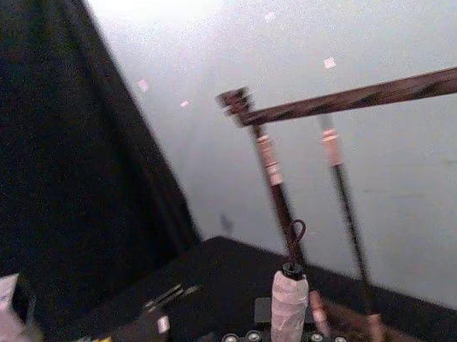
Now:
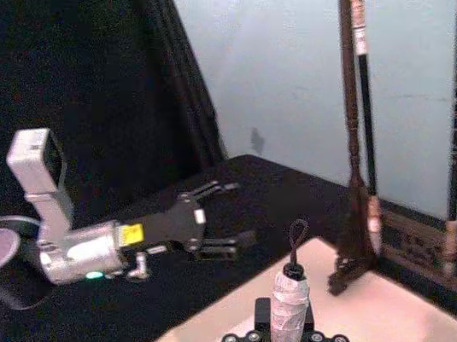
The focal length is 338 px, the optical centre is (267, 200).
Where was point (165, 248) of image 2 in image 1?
out of view
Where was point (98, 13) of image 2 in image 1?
[71, 127]
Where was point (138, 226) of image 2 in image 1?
[107, 341]
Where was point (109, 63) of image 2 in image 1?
[83, 168]
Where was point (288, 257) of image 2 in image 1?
out of view
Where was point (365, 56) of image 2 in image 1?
[279, 185]
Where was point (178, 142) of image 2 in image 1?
[154, 230]
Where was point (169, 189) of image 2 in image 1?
[145, 282]
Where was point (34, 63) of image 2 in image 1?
[12, 178]
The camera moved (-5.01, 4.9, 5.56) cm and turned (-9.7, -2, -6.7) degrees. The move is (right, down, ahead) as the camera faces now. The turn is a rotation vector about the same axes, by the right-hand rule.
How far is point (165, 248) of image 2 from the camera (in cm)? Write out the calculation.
Match in image 1: out of view, so can't triangulate
Depth: about 37.9 cm
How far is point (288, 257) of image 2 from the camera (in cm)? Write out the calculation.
Match in image 1: out of view, so can't triangulate
Depth: about 49.7 cm
